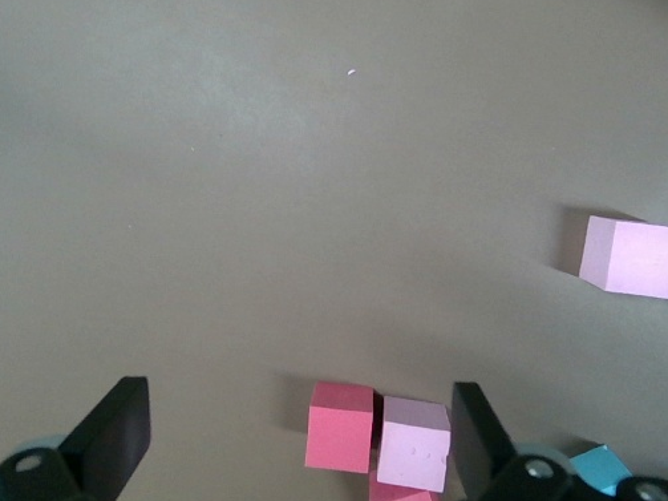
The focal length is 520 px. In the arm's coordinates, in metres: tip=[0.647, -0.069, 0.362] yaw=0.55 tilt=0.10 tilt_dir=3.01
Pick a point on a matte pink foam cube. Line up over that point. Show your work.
Matte pink foam cube: at (631, 258)
Where the gripper would land: (351, 265)
Error right in the image: about 0.248 m
Error up in the image: about 0.012 m
Image right, in the arm's axes = (cos(yaw), sin(yaw)) = (cos(0.55), sin(0.55)) = (0.853, 0.523)
Image up, in the arm's axes = (-sin(yaw), cos(yaw)) = (-0.523, 0.853)
Move = error right * image right + error up * image up = 0.248 * (0.853, 0.523) + 0.012 * (-0.523, 0.853) = (0.205, 0.140) m
Goal = tip + move = (0.647, -0.069) + (0.205, 0.140) = (0.852, 0.071) m
Distance to move = sqrt(0.205^2 + 0.140^2) = 0.248 m
Lined up before the move (within 0.02 m)? 0.248 >= 0.02, so no
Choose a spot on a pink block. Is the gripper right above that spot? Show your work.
Pink block: at (343, 407)
Where the gripper would land: (351, 265)
Error right in the image: about -0.007 m
Error up in the image: about -0.128 m
Image right, in the arm's axes = (cos(yaw), sin(yaw)) = (cos(0.55), sin(0.55)) = (0.853, 0.523)
Image up, in the arm's axes = (-sin(yaw), cos(yaw)) = (-0.523, 0.853)
Move = error right * image right + error up * image up = -0.007 * (0.853, 0.523) + (-0.128) * (-0.523, 0.853) = (0.061, -0.113) m
Goal = tip + move = (0.647, -0.069) + (0.061, -0.113) = (0.708, -0.182) m
Distance to move = sqrt(0.061^2 + (-0.113)^2) = 0.128 m
Lined up (within 0.02 m)? 0.128 >= 0.02, so no
